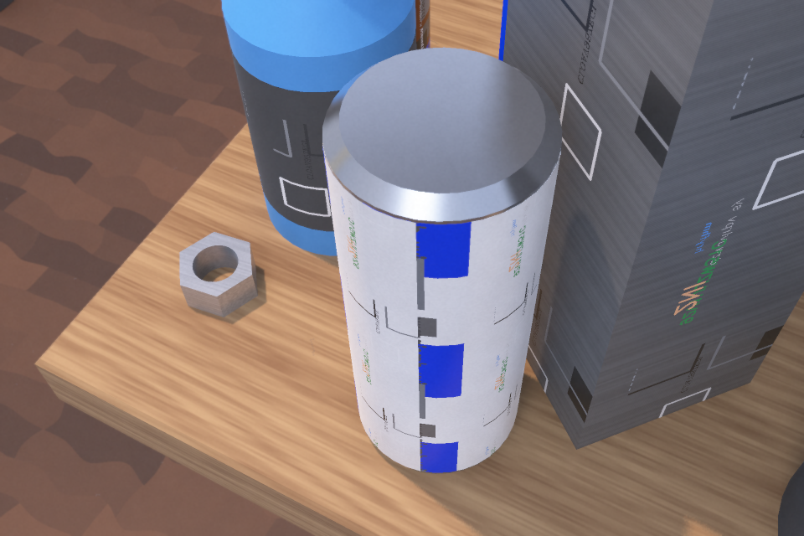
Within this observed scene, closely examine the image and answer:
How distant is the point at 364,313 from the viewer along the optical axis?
22.6cm

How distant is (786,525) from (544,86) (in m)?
0.151

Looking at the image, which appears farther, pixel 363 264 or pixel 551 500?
pixel 551 500

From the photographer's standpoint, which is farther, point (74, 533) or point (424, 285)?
point (74, 533)

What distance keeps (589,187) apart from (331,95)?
9.4 cm

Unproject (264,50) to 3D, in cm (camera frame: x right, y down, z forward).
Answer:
(-4.1, -6.5, 26.7)

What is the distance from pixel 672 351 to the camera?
25.9 centimetres

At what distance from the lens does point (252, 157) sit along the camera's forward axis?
0.374 meters

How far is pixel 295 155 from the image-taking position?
0.986 ft

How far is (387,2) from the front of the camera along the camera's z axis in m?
0.268

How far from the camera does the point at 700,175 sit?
0.192 m

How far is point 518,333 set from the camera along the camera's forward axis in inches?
9.29

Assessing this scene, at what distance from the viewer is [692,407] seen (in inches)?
11.85

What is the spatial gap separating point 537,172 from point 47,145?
133.8 centimetres

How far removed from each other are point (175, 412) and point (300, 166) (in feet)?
0.307

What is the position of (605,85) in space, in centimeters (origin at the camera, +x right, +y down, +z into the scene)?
(4.4, -4.0, 19.7)

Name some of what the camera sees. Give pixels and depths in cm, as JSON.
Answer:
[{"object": "can", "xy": [440, 245], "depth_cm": 19.0}]

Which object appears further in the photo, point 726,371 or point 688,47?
point 726,371
